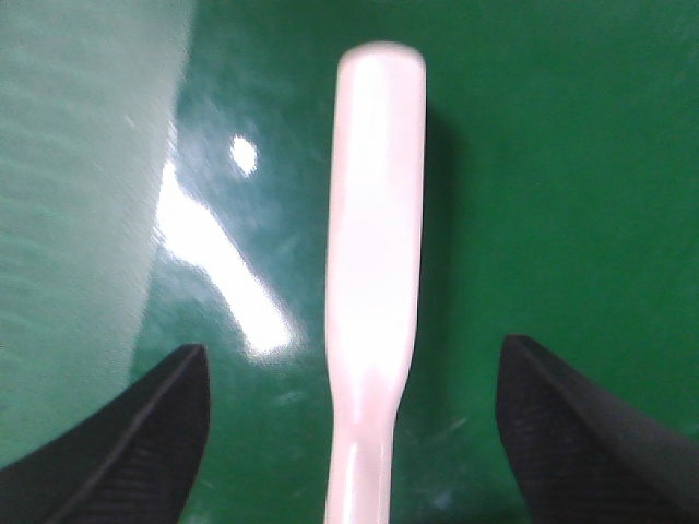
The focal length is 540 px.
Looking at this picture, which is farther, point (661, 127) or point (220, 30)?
point (220, 30)

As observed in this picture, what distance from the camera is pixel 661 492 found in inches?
2.50

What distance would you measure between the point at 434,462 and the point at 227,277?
13.8 cm

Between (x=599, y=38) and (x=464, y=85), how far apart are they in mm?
74

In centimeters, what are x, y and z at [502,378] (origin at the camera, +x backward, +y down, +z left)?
(-11.8, 2.9, -3.3)

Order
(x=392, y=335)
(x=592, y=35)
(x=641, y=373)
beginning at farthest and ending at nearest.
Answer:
(x=592, y=35)
(x=641, y=373)
(x=392, y=335)

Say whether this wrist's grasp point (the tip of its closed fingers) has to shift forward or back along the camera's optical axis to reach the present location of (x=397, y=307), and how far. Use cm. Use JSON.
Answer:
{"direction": "forward", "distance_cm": 9.7}

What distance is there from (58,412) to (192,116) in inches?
6.71

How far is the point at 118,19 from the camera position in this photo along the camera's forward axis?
1.022 feet

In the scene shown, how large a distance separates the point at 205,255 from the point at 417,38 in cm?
16.4

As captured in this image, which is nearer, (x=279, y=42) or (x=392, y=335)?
(x=392, y=335)

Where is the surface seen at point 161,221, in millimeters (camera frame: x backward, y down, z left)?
(-292, -12, 102)

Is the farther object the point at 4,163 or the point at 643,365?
the point at 4,163

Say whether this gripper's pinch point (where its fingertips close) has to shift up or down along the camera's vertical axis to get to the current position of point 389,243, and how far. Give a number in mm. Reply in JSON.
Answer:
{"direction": "up", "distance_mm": 30}

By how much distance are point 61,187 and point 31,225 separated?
0.085 feet

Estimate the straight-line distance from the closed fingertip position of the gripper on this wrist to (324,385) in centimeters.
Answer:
15.8

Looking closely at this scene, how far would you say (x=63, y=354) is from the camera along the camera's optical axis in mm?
285

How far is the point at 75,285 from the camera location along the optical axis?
290mm

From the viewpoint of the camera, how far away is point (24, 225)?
11.65 inches

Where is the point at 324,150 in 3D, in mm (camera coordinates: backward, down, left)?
(-290, -50, 14)

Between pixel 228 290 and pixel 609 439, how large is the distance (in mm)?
229

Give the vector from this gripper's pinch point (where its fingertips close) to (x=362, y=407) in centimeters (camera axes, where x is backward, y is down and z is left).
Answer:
(-8.8, 3.3, -0.4)

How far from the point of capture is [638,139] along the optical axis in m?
0.28

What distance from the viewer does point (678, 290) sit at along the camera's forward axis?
10.51 inches

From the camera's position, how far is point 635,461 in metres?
0.07

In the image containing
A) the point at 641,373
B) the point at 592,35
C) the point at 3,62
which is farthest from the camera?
the point at 3,62

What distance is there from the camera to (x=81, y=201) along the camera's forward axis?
29.6 cm
